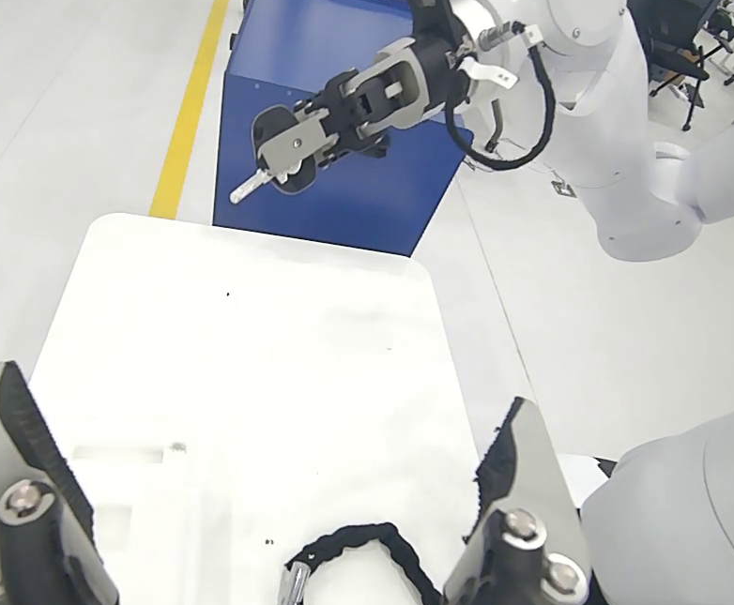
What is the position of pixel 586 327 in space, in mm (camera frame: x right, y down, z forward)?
(895, 112, 2036)

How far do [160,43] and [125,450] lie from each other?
2.801m

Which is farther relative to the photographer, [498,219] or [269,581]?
[498,219]

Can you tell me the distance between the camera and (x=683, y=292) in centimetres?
248.3

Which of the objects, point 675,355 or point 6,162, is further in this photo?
point 675,355

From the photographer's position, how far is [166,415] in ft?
1.577

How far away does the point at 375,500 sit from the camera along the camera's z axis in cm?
53.3

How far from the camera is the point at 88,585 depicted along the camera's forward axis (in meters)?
0.063

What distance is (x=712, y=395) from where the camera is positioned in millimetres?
2014

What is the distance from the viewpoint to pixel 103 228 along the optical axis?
0.694 meters

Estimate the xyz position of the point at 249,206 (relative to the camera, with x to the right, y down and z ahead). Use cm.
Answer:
(-21.5, -17.7, 83.5)

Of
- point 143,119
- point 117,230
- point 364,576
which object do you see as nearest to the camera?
point 364,576

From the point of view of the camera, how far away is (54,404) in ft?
1.435

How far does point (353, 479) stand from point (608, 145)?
0.424 m

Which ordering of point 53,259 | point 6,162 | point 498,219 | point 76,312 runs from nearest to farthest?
point 76,312, point 53,259, point 6,162, point 498,219

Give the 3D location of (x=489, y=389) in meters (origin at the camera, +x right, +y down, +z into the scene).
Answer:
(0.419, 0.302, 1.618)

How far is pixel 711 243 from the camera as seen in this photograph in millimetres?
2961

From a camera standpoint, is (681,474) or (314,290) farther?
(314,290)

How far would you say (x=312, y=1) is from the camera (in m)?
1.097

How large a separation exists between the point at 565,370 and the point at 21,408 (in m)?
1.928

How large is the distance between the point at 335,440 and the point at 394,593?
193 mm

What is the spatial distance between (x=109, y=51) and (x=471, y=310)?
7.464 ft

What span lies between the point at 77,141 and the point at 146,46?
3.325 ft
